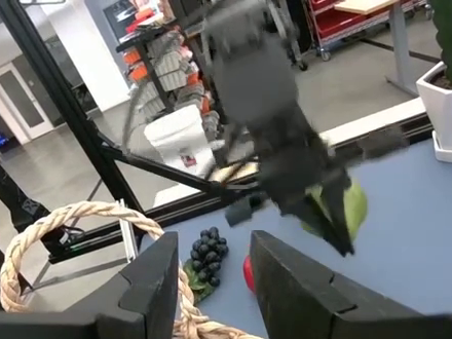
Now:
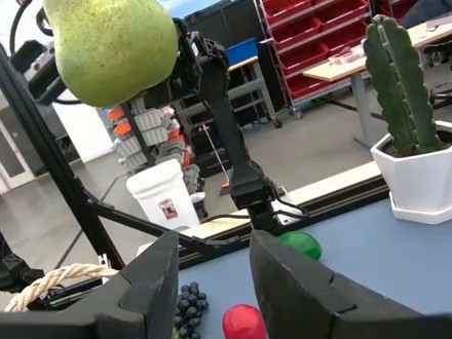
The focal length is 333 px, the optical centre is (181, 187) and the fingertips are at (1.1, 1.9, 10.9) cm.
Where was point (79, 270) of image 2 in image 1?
[87, 209]
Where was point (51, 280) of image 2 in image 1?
[57, 219]
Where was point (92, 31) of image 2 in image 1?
out of view
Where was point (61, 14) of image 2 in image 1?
out of view
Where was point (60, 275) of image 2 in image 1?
[66, 214]
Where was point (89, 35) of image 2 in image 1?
out of view
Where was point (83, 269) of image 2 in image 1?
[92, 207]
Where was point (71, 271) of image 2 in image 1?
[78, 209]
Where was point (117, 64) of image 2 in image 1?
out of view
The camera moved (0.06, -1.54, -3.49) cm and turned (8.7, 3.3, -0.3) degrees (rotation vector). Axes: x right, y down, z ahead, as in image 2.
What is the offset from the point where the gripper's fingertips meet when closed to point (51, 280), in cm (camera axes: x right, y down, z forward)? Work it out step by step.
Same point in image 1: (57, 219)
Lens distortion: small
Corrected for the turn = (57, 219) rotated by (-8.7, -3.3, 0.3) degrees = (31, 272)
Parallax in x = 31 - 51 = -20 px
Pixels from centre = 31 - 181 = -150 px
Depth = (focal length · move right - pixels from centre · move ahead) / parallax = (333 · 0.06 - (-150) · (-3.49)) / (-20) = (19.98 - 523.5) / (-20) = -503.52 / (-20) = 25.2 cm
Right of the camera = (x - centre x) · depth / focal length = (51 - 181) · 25.2 / 333 = -9.8 cm
Down from the camera = (y - centre y) · depth / focal length = (280 - 187) · 25.2 / 333 = 7.0 cm
From the fingertips = (right, down, depth) - fingertips = (-9.8, 7.0, 25.2) - (1.1, 1.9, 10.9) = (-10.9, 5.1, 14.3) cm
If I closed now, would that point be between the fingertips? no
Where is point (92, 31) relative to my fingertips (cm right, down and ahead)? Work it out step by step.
Same point in image 1: out of view, so can't triangulate
Estimated depth ≈ 18.8 cm
Right of the camera = (x - centre x) · depth / focal length = (92 - 181) · 18.8 / 333 = -5.0 cm
Down from the camera = (y - centre y) · depth / focal length = (31 - 187) · 18.8 / 333 = -8.8 cm
From the fingertips = (right, down, depth) - fingertips = (-5.0, -8.8, 18.8) - (1.1, 1.9, 10.9) = (-6.1, -10.7, 7.9) cm
If I closed now, would that point be between the fingertips? no
